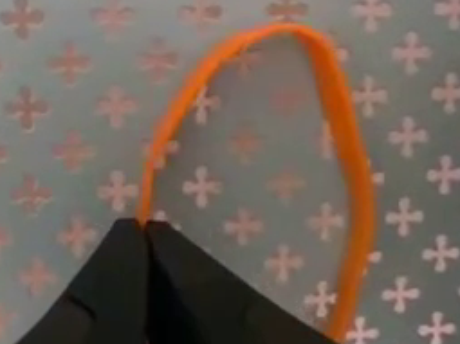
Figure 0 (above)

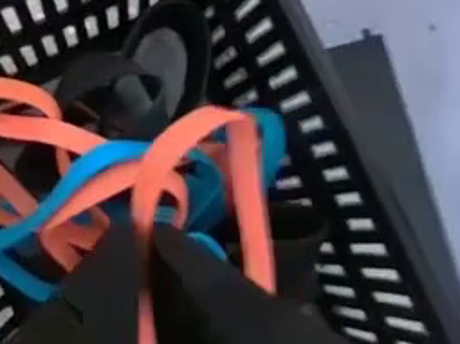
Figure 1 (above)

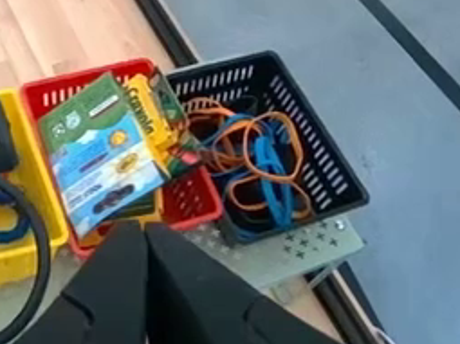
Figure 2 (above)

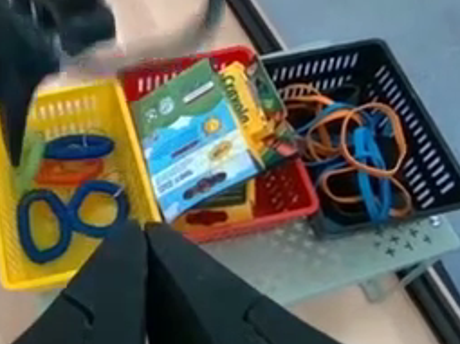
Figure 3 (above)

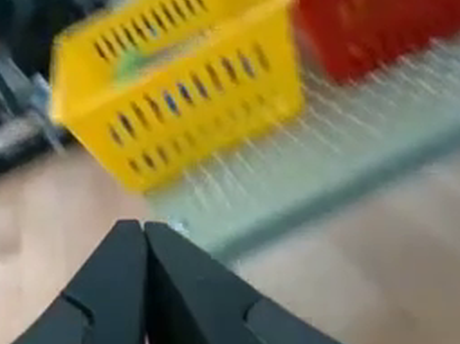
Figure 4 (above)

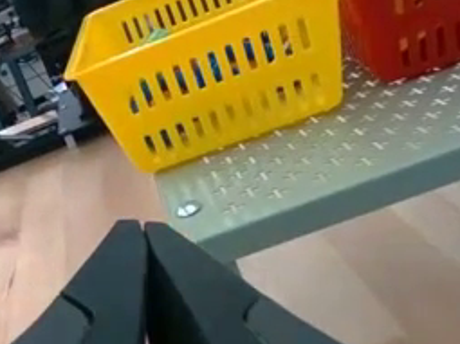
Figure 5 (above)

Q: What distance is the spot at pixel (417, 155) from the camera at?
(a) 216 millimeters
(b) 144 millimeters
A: a
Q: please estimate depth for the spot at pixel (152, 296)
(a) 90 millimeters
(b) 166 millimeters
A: a
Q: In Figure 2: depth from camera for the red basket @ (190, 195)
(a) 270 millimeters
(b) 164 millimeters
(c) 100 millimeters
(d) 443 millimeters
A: d
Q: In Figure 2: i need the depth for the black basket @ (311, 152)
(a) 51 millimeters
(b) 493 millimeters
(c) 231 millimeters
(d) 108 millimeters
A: b
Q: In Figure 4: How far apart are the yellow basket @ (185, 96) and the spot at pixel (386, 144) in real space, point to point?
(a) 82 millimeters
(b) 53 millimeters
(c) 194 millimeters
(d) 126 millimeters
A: a
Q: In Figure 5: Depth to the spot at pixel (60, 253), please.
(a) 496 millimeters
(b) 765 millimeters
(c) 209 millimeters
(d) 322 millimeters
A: a
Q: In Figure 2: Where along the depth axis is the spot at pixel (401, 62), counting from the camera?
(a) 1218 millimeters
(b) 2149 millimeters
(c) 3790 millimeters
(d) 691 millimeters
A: b
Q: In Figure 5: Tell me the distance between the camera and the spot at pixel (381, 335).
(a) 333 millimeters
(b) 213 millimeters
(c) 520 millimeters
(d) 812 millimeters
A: a
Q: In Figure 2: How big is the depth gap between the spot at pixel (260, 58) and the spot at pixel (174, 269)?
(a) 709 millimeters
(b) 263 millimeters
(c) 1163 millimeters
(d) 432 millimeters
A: d
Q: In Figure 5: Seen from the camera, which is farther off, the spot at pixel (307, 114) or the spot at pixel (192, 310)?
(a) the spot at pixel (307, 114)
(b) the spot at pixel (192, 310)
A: a
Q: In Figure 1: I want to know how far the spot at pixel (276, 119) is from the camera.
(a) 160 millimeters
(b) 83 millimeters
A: a
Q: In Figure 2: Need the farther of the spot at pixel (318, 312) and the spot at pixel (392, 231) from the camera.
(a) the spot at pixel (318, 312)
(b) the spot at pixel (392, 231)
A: b
